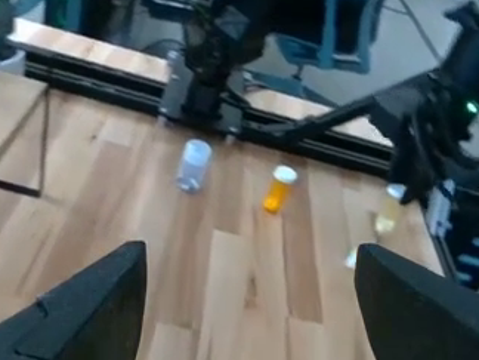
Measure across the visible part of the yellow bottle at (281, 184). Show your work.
Real size ≈ 6.3 cm
Edges: (272, 212), (287, 168)
Size in pixels = √((287 - 272)² + (212 - 168)²) = 46 px
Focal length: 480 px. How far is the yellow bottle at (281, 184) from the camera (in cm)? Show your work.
Depth = focal length × real size / size in pixels = 480 × 6.3 / 46 = 65.7 cm
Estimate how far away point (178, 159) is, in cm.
66.9
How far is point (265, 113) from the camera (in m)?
0.785
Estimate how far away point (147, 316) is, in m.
0.472
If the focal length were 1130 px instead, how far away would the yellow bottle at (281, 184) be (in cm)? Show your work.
Depth = focal length × real size / size in pixels = 1130 × 6.3 / 46 = 154.8 cm
